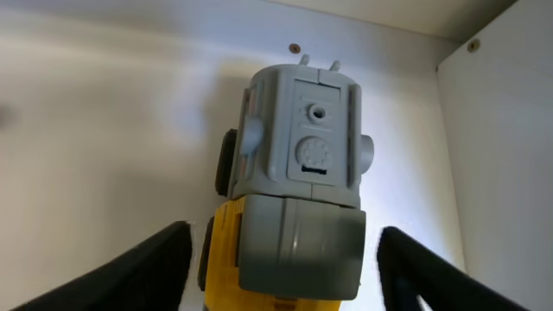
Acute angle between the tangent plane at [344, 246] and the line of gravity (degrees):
86
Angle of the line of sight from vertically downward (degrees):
22
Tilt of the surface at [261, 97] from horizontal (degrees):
56
